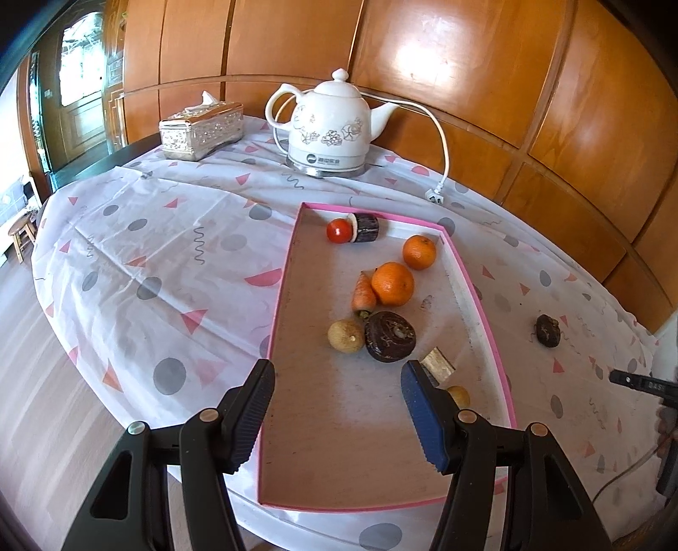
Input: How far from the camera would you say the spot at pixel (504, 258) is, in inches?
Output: 14.4 inches
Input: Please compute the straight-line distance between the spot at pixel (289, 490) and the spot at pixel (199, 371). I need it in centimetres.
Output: 11.2 centimetres
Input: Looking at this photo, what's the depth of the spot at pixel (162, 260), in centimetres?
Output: 24.4 centimetres
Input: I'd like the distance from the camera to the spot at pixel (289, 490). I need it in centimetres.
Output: 13.3 centimetres
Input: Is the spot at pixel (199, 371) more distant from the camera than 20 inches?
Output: no
